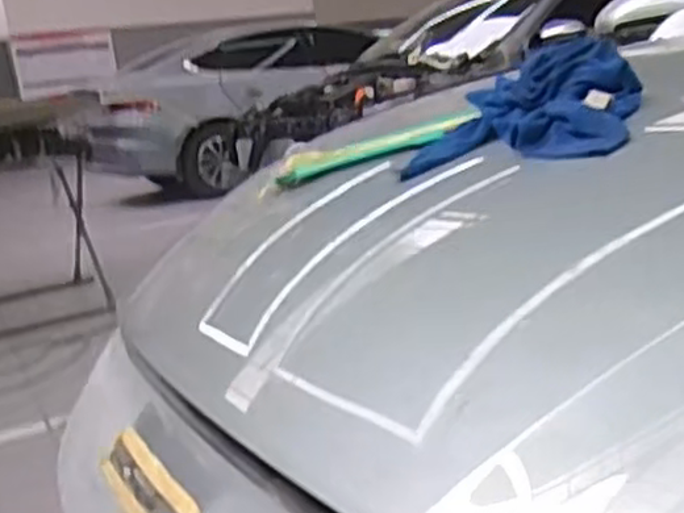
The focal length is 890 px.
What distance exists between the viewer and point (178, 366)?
137.1 cm

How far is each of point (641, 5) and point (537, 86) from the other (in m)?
1.432

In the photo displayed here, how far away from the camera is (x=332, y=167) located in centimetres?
110.9

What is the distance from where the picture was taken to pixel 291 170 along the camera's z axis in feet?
3.559

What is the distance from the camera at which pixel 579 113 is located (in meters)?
0.773

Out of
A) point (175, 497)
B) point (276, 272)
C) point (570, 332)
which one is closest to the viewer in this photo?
point (175, 497)

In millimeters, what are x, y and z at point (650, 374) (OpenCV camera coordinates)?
(567, 216, 1601)

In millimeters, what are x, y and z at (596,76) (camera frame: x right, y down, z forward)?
(233, -164, 810)

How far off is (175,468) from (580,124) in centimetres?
44.1

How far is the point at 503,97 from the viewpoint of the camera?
918 millimetres

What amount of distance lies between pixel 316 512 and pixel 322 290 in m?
1.288

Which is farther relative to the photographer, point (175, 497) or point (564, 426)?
point (564, 426)

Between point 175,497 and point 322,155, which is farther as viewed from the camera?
point 322,155

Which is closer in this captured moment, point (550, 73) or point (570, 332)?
point (550, 73)

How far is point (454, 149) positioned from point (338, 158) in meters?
0.231

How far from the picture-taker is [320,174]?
3.654 ft

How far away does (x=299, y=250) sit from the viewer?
1.655 m

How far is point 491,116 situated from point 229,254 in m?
0.693

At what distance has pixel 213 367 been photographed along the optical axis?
1.432 m

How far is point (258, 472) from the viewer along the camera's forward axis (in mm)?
619

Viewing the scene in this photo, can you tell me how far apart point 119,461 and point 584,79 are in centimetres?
53.4

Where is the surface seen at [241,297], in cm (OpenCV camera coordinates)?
(-17.5, 7.3, 157.8)

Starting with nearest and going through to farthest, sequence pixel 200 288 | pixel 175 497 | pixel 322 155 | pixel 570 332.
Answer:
pixel 175 497 < pixel 322 155 < pixel 200 288 < pixel 570 332
